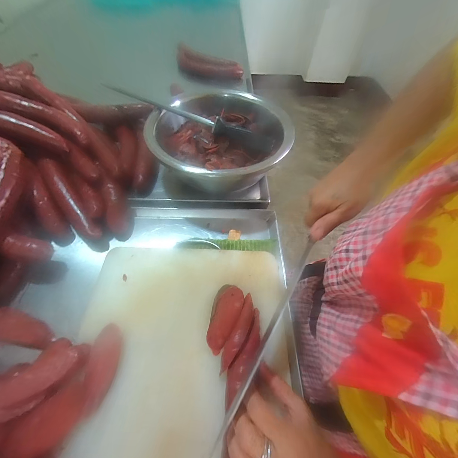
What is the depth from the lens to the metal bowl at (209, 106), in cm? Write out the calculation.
Edge pixels: (143, 137), (295, 137)
Actual size across the view ≈ 33.1 cm
Size in pixels = 295 - 143 = 152 px
Focal length ≈ 210 px
Depth = focal length · actual size / size in pixels = 210 · 33.1 / 152 = 45.7 cm
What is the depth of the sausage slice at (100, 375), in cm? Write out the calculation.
Edge pixels: (113, 324), (86, 416)
Actual size across the view ≈ 12.5 cm
Size in pixels = √((113 - 86)² + (416 - 324)²) = 96 px
Depth = focal length · actual size / size in pixels = 210 · 12.5 / 96 = 27.3 cm
